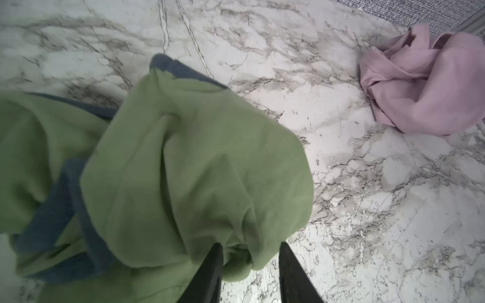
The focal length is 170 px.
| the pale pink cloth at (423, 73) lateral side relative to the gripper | Right |
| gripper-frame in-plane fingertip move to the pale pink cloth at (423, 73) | 30 centimetres to the right; 8 centimetres up |
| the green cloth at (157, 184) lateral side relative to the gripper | Left |
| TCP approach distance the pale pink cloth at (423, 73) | 25 centimetres |
